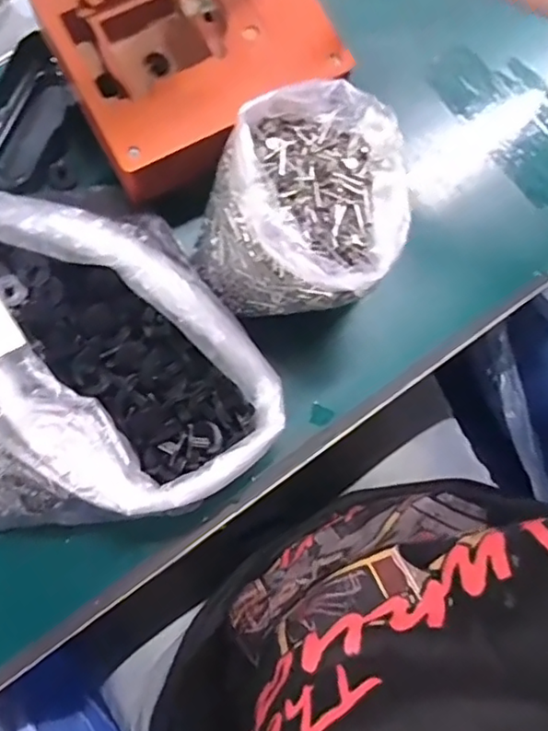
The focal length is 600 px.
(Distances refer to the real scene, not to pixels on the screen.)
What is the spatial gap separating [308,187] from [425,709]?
246 mm

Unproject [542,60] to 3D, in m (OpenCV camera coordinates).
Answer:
(0.190, -0.219, 0.454)

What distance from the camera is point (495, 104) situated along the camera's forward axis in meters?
0.45

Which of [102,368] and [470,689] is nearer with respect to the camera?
[470,689]

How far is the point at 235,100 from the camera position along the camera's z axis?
0.35 metres

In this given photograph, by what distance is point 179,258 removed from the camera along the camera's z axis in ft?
1.18

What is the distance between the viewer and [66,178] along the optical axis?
385mm

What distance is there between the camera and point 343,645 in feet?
0.83

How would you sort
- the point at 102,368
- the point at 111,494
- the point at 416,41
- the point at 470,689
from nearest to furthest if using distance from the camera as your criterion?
the point at 470,689
the point at 111,494
the point at 102,368
the point at 416,41

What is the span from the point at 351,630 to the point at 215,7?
0.35 m

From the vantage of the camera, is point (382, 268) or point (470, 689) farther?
point (382, 268)

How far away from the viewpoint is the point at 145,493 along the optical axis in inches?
12.46

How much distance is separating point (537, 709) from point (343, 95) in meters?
0.29

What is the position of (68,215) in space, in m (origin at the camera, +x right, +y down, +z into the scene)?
(-0.114, -0.083, 0.319)

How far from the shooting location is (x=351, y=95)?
33.3 centimetres

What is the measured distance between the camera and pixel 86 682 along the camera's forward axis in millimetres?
573

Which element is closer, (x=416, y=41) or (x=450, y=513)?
(x=450, y=513)

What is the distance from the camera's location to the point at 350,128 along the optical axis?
335 mm

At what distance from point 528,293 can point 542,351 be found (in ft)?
0.73

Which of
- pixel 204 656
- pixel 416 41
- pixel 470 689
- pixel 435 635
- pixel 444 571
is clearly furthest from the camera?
pixel 416 41

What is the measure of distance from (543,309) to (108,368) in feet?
1.40

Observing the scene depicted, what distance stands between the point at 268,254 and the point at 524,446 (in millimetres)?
393

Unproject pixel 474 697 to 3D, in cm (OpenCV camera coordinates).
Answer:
(6.9, 11.7, 22.0)
